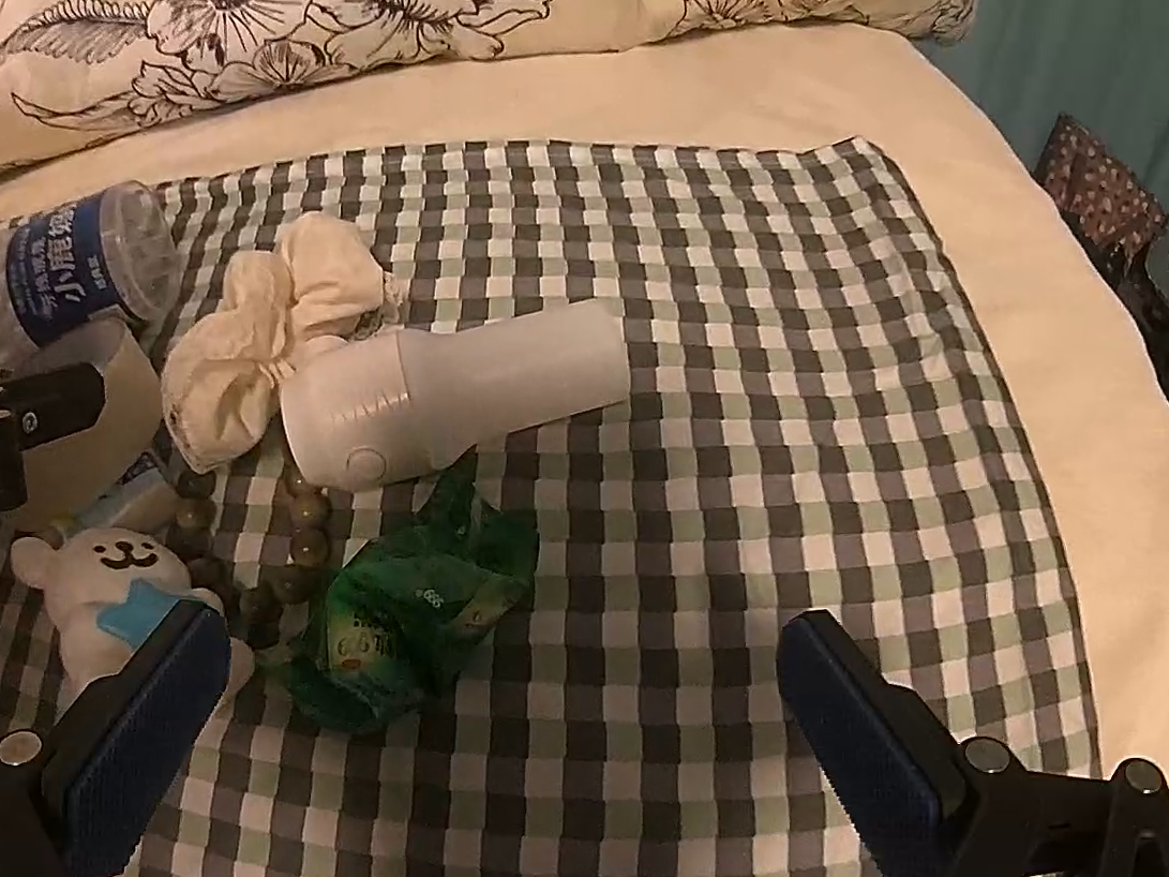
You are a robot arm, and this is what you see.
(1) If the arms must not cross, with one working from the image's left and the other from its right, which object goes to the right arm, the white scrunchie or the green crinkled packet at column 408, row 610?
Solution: the green crinkled packet
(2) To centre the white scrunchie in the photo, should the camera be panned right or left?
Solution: left
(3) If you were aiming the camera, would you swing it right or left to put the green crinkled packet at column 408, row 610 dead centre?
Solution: left
